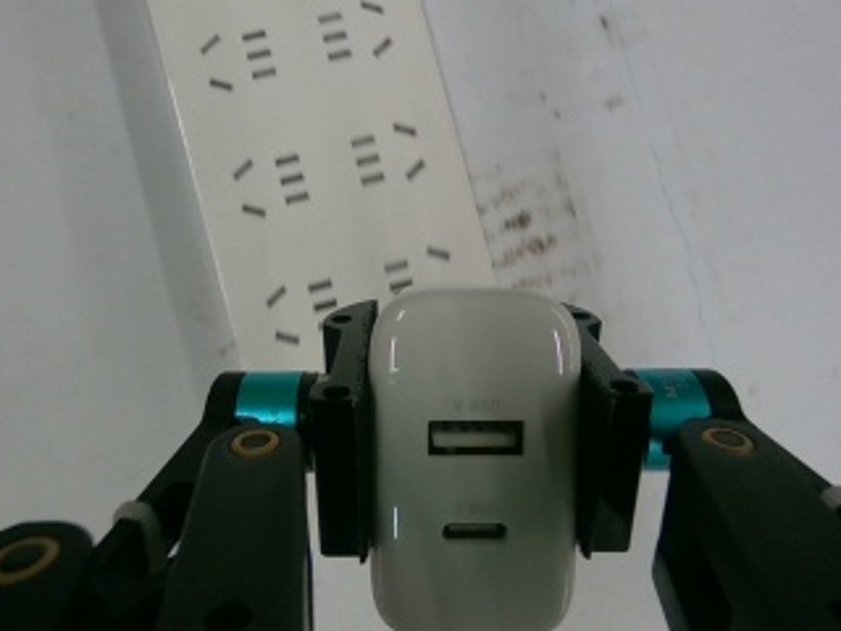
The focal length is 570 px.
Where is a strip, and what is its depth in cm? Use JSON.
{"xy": [327, 159], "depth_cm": 18.4}
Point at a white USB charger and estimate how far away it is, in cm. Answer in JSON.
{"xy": [477, 448], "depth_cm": 8.1}
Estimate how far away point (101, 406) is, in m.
0.20
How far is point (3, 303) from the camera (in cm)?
20.4
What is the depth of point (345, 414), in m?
0.07
